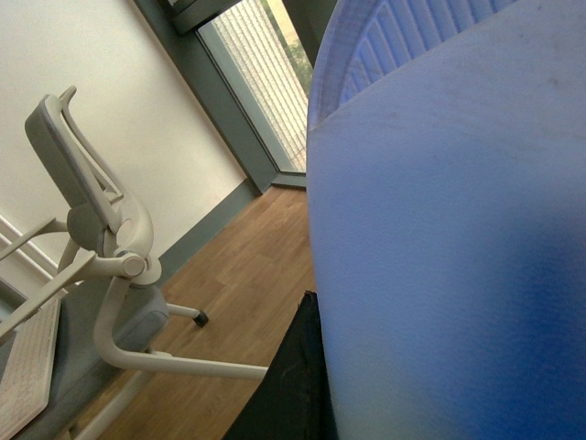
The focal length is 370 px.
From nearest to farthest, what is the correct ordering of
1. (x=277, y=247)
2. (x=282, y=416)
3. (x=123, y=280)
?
1. (x=282, y=416)
2. (x=123, y=280)
3. (x=277, y=247)

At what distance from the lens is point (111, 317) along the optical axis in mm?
604

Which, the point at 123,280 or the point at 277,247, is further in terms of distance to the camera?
the point at 277,247

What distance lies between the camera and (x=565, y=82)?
0.072m

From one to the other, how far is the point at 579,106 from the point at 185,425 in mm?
1036

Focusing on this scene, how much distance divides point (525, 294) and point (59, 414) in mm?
748

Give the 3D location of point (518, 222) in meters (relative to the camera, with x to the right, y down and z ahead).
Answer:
(0.044, -0.001, 0.071)

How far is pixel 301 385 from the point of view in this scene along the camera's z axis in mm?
64

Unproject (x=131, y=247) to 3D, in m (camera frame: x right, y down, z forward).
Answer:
(-0.270, 0.038, 0.609)

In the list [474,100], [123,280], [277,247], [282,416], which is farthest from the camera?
[277,247]

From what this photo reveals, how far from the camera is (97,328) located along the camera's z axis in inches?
23.49

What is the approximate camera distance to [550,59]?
3.02 inches

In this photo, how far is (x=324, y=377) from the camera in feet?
0.225

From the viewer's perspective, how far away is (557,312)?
0.210ft

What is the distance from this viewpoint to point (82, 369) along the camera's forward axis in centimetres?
61.6

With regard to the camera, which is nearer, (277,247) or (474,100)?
(474,100)

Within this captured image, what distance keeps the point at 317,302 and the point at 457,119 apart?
0.051m

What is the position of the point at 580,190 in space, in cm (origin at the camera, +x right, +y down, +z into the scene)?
(5.2, -0.6, 6.5)

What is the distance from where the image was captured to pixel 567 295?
0.207 feet

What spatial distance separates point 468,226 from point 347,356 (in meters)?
0.035

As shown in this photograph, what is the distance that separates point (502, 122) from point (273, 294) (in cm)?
110.0

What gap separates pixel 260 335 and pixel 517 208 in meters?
1.026

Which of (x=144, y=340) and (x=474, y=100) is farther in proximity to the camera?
(x=144, y=340)
